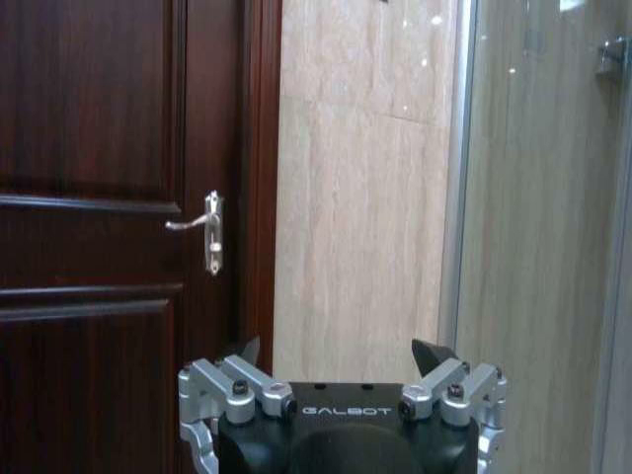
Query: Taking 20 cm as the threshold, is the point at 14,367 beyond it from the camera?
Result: yes
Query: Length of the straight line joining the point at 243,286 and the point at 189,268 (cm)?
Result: 14 cm
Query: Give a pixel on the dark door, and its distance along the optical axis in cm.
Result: 109,197, 65 cm
